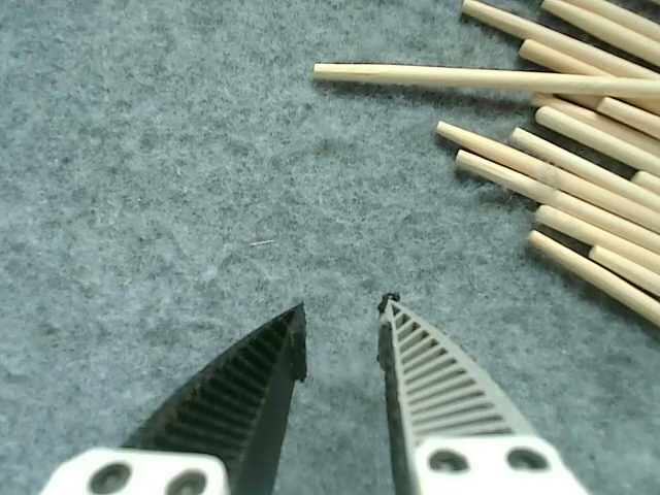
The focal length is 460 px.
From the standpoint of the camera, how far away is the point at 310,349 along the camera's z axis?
0.14 meters

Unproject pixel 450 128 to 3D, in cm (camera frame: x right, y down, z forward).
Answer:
(3.8, -3.7, 14.7)

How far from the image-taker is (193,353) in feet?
0.47

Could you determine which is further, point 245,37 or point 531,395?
point 245,37

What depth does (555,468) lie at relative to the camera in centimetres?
6.4

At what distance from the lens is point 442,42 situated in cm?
15.4

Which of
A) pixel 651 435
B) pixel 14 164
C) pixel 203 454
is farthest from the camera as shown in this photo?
pixel 14 164

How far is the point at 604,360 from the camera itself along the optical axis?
0.444 feet

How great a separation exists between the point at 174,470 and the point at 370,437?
7.7cm

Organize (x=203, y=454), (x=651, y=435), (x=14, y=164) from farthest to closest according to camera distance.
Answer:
(x=14, y=164)
(x=651, y=435)
(x=203, y=454)

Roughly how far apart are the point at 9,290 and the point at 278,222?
89 millimetres

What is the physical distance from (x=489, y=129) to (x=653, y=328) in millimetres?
76

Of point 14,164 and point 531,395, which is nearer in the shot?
point 531,395

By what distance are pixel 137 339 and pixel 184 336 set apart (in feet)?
0.05

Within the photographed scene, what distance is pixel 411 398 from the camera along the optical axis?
3.20 inches

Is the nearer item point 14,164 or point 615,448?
point 615,448

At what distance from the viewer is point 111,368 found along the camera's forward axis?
143 millimetres

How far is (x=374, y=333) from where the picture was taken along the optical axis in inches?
5.51

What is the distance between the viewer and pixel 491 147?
143mm

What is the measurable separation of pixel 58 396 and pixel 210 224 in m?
0.07

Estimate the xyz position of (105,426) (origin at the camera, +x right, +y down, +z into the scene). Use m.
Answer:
(-0.067, 0.054, 0.140)

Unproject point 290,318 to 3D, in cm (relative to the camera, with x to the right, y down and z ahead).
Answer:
(-1.0, 1.9, 12.2)

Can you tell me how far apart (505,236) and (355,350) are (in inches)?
2.27
